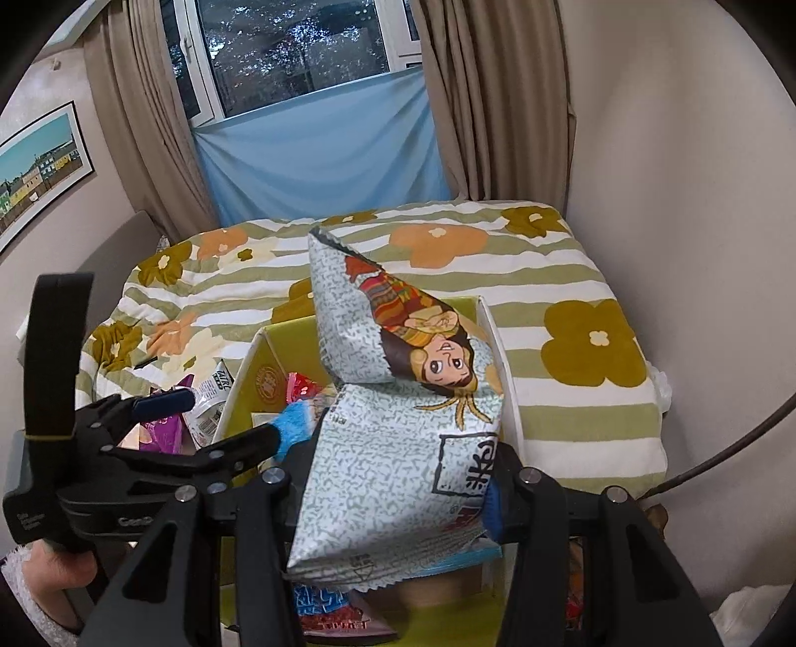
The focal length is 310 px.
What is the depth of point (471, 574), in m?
0.213
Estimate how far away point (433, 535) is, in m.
0.081
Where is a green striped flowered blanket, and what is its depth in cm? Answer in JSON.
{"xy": [194, 304], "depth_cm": 97.8}
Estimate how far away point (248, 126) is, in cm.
108.0
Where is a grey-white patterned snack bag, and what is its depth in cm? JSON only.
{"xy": [404, 455], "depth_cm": 8.1}
